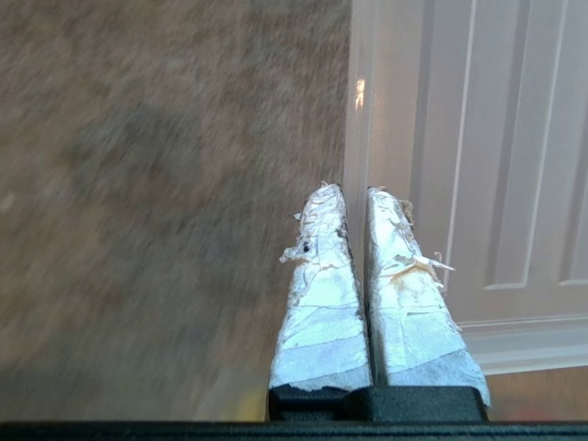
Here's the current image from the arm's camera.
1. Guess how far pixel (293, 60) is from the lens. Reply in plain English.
Approximately 23.0 cm.
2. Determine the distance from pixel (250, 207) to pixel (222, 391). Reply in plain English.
Around 12.9 cm, point to point.
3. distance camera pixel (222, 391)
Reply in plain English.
Depth: 27.2 cm.
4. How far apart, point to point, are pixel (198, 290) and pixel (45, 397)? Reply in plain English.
Approximately 13.1 cm.
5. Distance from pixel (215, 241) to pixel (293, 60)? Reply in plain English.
Looks like 11.8 cm.
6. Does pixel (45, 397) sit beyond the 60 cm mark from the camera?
nope
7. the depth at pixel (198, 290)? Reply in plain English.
It's 25.8 cm away.
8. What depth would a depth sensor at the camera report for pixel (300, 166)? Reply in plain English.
Depth: 24.1 cm.
